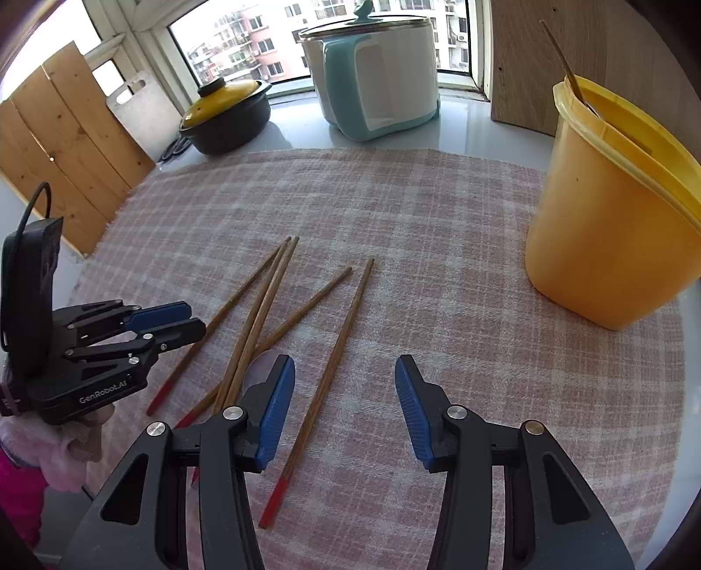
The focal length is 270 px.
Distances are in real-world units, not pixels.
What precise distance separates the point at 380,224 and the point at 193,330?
0.177 m

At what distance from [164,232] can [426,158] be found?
1.149 ft

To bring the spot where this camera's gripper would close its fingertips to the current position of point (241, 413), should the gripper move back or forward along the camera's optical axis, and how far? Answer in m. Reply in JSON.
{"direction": "back", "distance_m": 0.056}

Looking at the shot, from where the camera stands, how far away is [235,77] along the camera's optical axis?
454 millimetres

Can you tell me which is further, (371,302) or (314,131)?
(314,131)

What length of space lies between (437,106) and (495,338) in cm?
31.4

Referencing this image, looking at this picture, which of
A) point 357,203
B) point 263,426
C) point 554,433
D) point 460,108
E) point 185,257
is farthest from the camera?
point 460,108

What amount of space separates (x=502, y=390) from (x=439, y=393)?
9.7cm

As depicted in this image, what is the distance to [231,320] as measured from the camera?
0.709 feet

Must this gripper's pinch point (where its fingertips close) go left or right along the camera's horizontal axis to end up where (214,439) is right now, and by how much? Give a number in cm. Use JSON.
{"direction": "left", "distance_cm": 3.8}

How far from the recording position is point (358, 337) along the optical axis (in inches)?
7.37

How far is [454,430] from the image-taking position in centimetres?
6.9

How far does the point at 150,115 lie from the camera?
0.400 m

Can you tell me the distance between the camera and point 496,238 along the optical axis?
0.199 m

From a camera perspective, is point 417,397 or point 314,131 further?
point 314,131

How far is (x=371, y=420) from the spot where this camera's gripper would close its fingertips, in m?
0.057

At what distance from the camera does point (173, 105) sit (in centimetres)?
44.8

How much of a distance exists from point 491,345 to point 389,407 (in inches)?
3.21

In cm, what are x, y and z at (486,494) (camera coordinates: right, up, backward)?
(3.2, -4.7, -4.2)

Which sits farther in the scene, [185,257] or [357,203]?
[185,257]

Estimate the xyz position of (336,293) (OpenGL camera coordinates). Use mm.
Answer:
(-7, -1, -207)

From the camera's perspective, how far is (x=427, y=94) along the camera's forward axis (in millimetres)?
259

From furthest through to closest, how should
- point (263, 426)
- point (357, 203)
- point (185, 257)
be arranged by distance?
1. point (185, 257)
2. point (357, 203)
3. point (263, 426)

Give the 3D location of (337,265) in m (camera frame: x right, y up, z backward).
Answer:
(-0.007, 0.022, -0.219)

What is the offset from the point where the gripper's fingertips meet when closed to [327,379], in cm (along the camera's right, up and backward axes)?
(-1.3, -2.2, -4.5)

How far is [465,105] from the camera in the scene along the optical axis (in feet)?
1.041

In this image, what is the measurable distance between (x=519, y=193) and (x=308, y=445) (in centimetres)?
28.8
